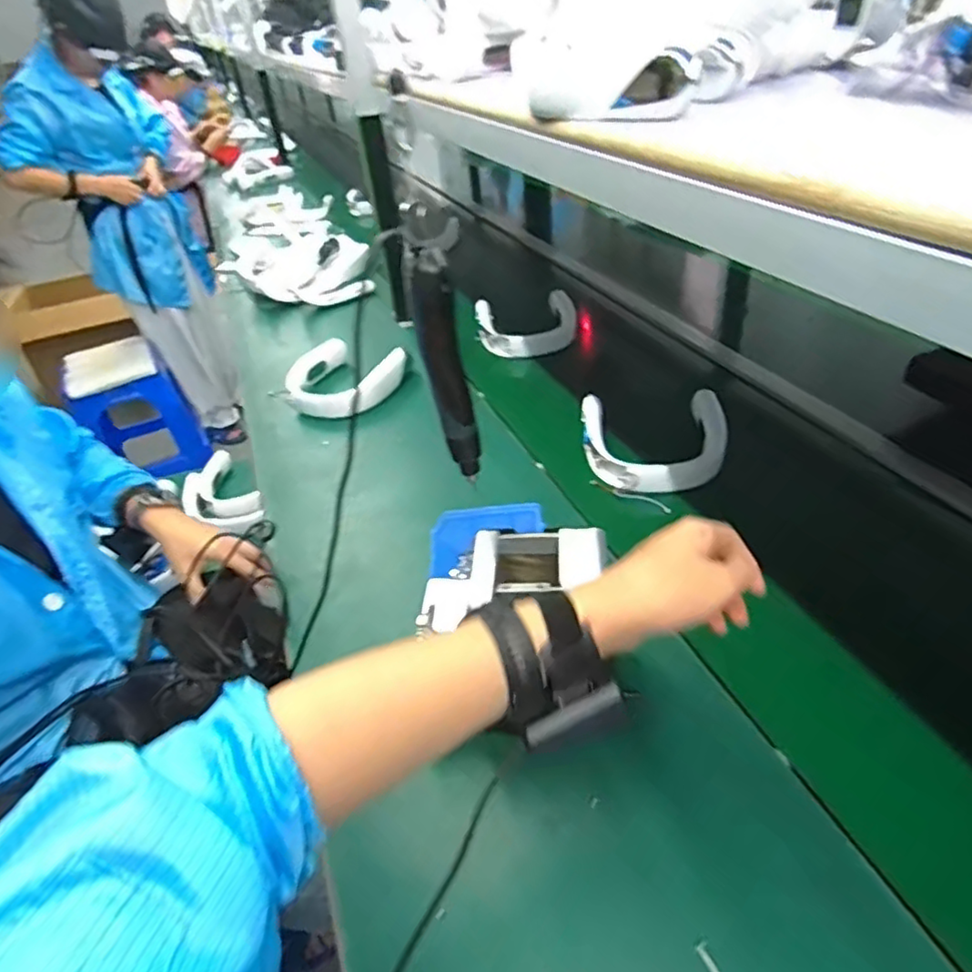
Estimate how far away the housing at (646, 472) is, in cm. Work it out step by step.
Opposite edges: (583, 440), (728, 440)
True span ≈ 21.1 cm
Apparent span = 728 − 583 = 145 px
Focal length ≈ 640 px
Depth = focal length × true span / apparent span = 640 × 21.1 / 145 = 93.1 cm
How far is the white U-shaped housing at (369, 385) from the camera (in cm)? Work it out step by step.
Opposite edges: (285, 377), (404, 377)
True span ≈ 21.6 cm
Apparent span = 404 − 285 = 119 px
Depth = focal length × true span / apparent span = 640 × 21.6 / 119 = 116.2 cm
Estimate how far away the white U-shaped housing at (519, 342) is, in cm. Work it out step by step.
Opposite edges: (477, 332), (578, 319)
True span ≈ 20.8 cm
Apparent span = √((578 − 477)² + (332 − 319)²) = 102 px
Depth = focal length × true span / apparent span = 640 × 20.8 / 102 = 130.5 cm
